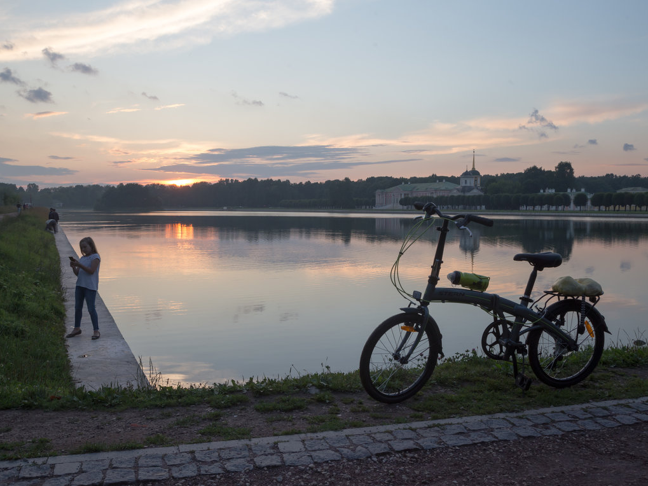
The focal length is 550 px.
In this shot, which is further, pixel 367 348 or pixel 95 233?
pixel 95 233

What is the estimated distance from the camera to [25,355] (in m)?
7.76

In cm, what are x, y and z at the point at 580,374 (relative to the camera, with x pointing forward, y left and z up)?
(586, -271, -139)

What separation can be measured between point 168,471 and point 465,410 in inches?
106

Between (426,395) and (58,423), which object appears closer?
(58,423)

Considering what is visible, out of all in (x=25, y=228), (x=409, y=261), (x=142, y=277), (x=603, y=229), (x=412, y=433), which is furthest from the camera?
(x=603, y=229)

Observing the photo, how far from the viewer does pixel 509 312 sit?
5495 mm

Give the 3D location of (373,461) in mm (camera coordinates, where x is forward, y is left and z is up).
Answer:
(3948, -356, -1569)

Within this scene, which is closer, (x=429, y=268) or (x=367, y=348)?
(x=367, y=348)

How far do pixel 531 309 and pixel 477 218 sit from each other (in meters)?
1.19

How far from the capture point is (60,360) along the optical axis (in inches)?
308

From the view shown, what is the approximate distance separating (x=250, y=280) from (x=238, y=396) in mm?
12192

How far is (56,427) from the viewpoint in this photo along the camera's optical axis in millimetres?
4540

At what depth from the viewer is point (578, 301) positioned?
5672 mm

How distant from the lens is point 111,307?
13452 mm

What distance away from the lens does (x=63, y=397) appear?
5206mm

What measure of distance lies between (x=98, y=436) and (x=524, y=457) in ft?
10.8

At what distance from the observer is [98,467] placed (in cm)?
374

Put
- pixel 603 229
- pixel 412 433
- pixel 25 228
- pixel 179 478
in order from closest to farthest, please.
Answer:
1. pixel 179 478
2. pixel 412 433
3. pixel 25 228
4. pixel 603 229

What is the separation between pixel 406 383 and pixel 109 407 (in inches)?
114

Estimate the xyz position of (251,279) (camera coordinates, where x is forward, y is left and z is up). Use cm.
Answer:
(1766, 234, -118)

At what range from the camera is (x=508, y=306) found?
5.48 meters

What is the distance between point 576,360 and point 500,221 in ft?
211
